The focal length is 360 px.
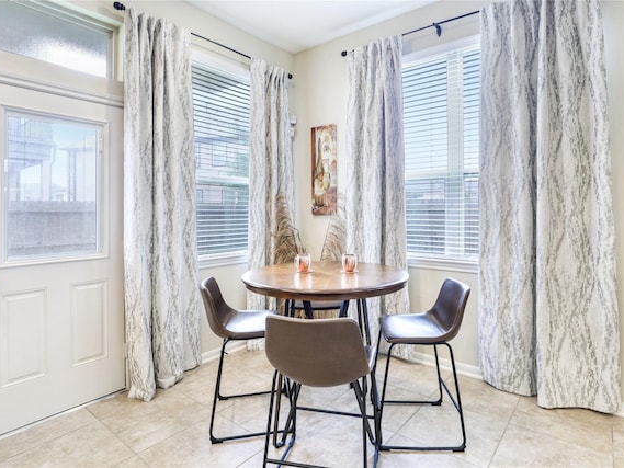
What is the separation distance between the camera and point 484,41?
2.47m

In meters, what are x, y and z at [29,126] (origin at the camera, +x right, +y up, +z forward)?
(-1.64, 0.62, 2.14)

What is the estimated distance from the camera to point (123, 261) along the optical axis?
2537 mm

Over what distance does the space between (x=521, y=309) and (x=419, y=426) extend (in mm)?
1023

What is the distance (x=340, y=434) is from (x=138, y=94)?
2461 millimetres

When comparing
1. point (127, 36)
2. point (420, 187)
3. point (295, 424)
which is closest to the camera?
point (295, 424)

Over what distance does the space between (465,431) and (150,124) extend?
109 inches

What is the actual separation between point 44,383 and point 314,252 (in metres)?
2.30

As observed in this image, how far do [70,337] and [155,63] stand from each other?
1.92 m

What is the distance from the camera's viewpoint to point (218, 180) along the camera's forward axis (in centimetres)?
321

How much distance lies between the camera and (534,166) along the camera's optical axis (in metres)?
2.33

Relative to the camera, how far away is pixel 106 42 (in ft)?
8.23

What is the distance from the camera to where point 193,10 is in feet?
9.49

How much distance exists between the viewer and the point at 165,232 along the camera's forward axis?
2.63 meters

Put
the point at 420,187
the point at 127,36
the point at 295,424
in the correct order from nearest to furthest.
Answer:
the point at 295,424
the point at 127,36
the point at 420,187

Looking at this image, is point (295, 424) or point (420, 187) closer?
point (295, 424)

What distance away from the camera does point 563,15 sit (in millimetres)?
2141

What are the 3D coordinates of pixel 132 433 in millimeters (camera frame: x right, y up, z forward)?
(-1007, -1121, 2050)

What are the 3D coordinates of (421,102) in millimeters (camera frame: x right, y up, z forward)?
(916, 1096, 2959)

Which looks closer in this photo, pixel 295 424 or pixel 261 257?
pixel 295 424

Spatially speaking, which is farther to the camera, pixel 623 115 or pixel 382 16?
pixel 382 16

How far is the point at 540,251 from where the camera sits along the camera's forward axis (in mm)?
2238

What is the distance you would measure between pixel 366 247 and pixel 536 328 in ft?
4.40
